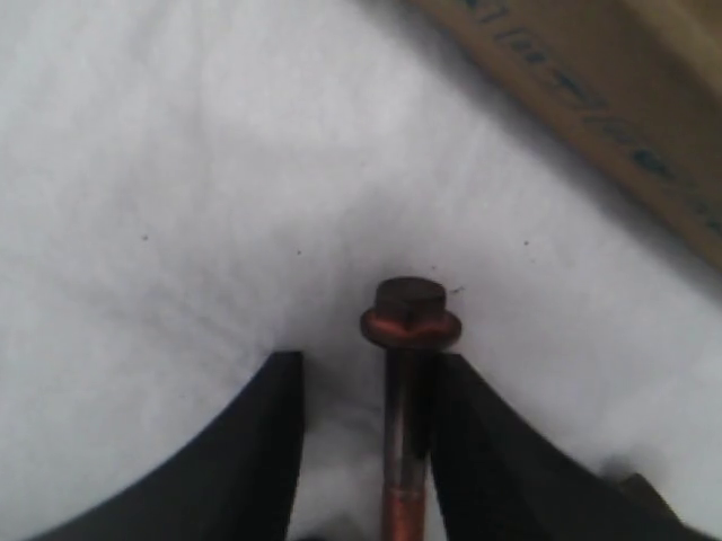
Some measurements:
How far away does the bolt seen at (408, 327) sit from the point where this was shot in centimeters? 10.6 centimetres
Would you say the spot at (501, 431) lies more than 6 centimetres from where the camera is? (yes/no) Yes
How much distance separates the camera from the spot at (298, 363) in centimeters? 11.1 centimetres
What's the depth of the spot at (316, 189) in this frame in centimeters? 11.5 centimetres
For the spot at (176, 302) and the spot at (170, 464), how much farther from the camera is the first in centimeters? 4.0 centimetres
